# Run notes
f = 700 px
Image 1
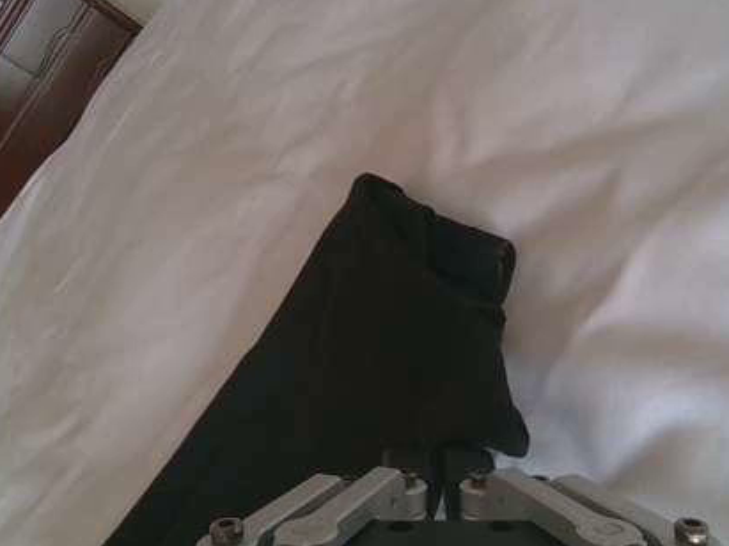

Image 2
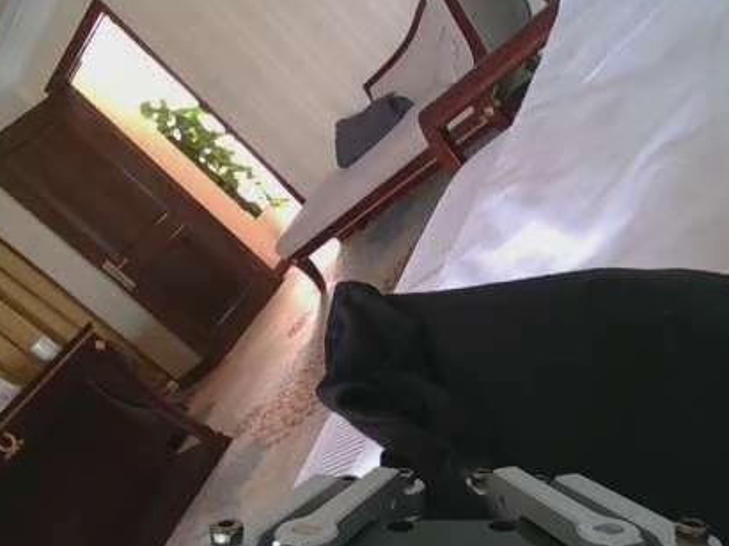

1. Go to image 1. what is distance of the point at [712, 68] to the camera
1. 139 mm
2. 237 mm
2.
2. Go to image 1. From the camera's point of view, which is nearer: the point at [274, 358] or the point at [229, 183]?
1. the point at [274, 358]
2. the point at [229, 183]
1.
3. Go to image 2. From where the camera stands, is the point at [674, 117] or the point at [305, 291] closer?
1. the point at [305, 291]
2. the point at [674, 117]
2.
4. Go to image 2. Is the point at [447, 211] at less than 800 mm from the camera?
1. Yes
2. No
2.
